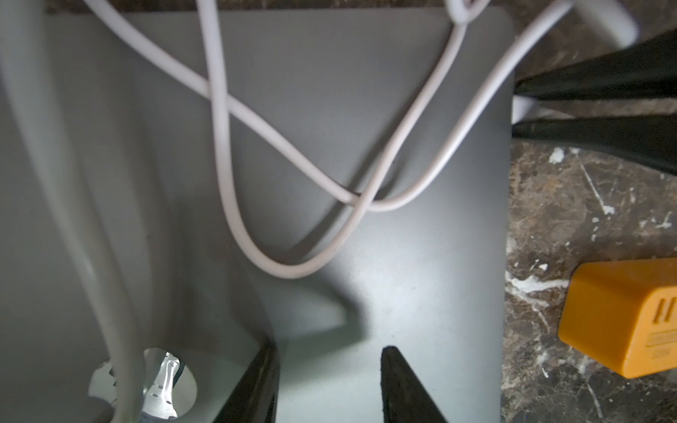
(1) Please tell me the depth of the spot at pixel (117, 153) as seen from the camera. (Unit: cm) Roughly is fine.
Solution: About 7 centimetres
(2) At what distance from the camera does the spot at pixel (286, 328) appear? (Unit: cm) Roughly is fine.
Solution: About 10 centimetres
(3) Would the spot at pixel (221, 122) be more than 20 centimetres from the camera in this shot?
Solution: No
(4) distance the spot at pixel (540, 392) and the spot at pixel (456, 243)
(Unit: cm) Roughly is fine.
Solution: About 14 centimetres
